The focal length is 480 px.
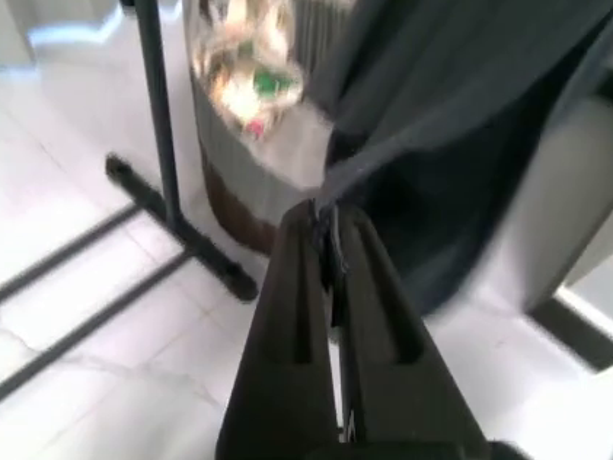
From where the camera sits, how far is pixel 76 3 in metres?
1.080

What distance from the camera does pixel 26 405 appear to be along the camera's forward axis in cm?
66.5

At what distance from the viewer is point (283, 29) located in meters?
0.435

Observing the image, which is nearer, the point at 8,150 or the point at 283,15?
the point at 283,15

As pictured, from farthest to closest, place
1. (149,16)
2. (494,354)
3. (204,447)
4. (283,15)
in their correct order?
(494,354) → (204,447) → (149,16) → (283,15)

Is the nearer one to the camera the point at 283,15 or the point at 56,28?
the point at 283,15

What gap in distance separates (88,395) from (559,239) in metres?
0.929

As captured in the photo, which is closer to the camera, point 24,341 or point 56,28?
point 24,341

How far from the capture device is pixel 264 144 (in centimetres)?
53.8

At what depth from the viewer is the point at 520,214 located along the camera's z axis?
1.025 meters

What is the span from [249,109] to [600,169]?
1.029 m

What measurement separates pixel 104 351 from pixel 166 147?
0.335 meters

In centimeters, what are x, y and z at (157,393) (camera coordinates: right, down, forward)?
(-22.6, 25.0, 70.8)

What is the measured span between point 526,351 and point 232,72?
0.695 metres

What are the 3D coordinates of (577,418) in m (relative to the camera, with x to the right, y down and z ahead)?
(0.432, 0.302, 0.776)

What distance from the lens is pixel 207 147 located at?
753mm

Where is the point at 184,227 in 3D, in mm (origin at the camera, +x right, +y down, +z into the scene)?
(-223, -3, 852)

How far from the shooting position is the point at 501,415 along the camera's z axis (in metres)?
0.769

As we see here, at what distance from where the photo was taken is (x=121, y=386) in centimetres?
70.4

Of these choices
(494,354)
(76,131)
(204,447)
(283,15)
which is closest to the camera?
(283,15)

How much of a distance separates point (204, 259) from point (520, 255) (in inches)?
24.25

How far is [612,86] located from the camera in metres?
1.299

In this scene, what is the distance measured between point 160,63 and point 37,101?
607mm
